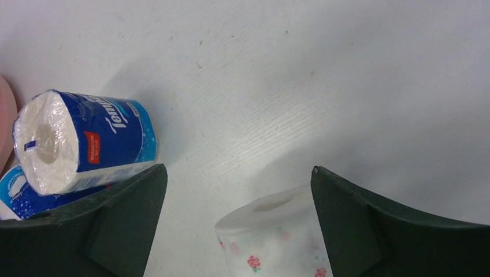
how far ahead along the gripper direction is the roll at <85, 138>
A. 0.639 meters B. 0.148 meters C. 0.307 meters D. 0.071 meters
D
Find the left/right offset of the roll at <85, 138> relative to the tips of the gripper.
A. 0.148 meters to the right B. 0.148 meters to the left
B
